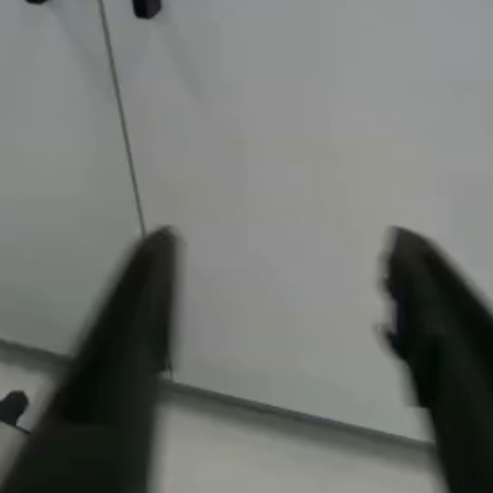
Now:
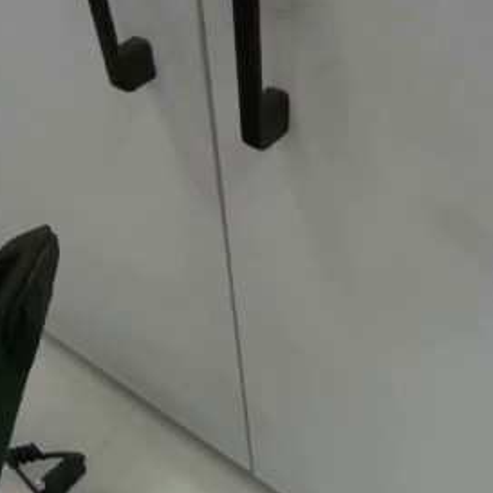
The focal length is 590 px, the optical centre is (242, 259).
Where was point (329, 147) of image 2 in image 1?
[192, 7]
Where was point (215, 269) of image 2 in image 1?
[116, 160]
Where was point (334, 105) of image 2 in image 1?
out of view
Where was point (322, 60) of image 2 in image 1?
out of view
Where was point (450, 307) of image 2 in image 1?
[290, 106]
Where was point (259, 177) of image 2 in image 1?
[144, 53]
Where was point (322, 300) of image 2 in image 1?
[205, 146]
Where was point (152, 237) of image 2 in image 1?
[56, 153]
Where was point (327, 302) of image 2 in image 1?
[209, 145]
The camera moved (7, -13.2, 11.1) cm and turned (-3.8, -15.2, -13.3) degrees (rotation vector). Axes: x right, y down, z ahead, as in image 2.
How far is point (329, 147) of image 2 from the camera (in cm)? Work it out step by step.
Match in image 1: (192, 7)
Lens distortion: small
Without the rotation = (192, 7) rotated by (3.8, 15.2, 13.3) degrees = (418, -34)
Shift in y = -34 - 147 = -181 px
Pixels from centre = -34 - 259 = -293 px
Depth = (focal length · move down - pixels from centre · move ahead) / shift = (590 · (-13.2) - (-293) · 11.1) / (-181) = (-7788 - (-3252.3)) / (-181) = -4535.7 / (-181) = 25.1 cm
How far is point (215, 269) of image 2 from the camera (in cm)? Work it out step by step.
Match in image 1: (116, 160)
Lens distortion: small
Without the rotation = (116, 160) rotated by (3.8, 15.2, 13.3) degrees = (303, 113)
Shift in y = 113 - 269 = -156 px
Pixels from centre = 113 - 259 = -146 px
Depth = (focal length · move down - pixels from centre · move ahead) / shift = (590 · (-13.2) - (-146) · 11.1) / (-156) = (-7788 - (-1620.6)) / (-156) = -6167.4 / (-156) = 39.5 cm
